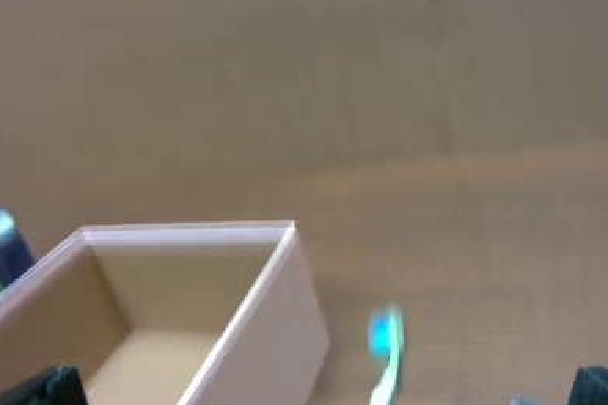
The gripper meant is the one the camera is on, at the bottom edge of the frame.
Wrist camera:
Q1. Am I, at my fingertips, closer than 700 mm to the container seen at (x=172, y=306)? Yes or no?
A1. yes

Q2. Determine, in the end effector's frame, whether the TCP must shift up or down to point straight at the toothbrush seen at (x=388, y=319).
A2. Move the gripper down.

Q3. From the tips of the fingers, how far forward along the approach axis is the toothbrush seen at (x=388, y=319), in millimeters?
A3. 242 mm in the pointing direction.

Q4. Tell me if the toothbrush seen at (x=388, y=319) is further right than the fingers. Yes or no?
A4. yes

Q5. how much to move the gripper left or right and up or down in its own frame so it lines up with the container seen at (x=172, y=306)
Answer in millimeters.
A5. It's 119 mm left and 168 mm down.

